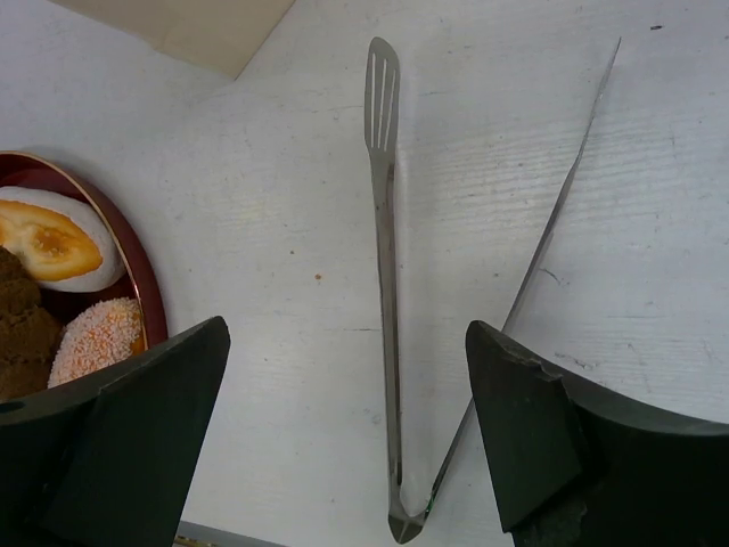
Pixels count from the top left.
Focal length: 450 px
A person stands in front of the camera, facing it. Which of their hands, left or right, is nearer to the plate at (x=24, y=170)?
Answer: right
Which way should the gripper move sideways to back away from the loaf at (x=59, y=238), right or left, from the camera's view?
Answer: right
Were the photo reflected across its horizontal midline, where would the loaf end up, left or right?
Answer: left
